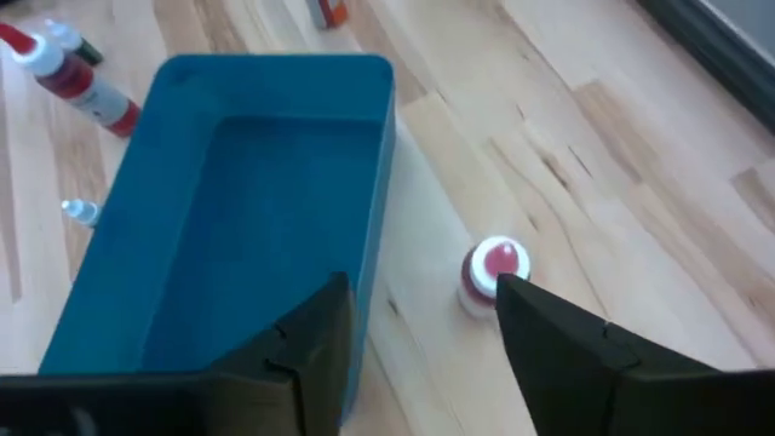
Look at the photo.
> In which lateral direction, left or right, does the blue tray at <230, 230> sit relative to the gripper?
left
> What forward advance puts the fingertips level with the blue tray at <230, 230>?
0.201 meters
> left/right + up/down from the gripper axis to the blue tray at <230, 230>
0.140 meters to the left, 0.064 meters down
